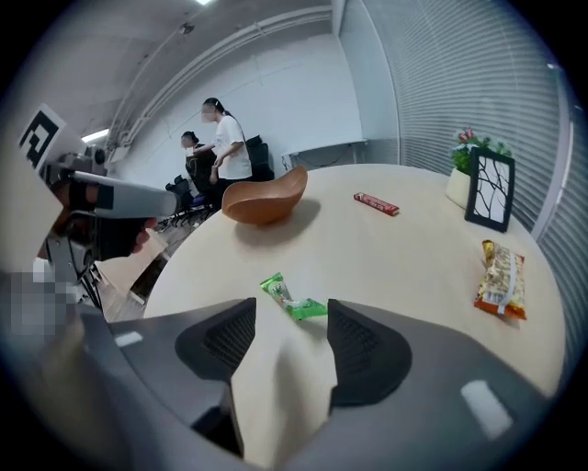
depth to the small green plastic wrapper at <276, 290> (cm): 15.5
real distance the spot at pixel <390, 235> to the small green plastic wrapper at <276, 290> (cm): 20.4
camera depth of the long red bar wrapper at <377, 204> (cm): 27.4
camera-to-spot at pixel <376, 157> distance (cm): 137.8
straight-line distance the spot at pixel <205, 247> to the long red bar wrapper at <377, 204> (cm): 42.2
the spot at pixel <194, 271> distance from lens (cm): 25.2
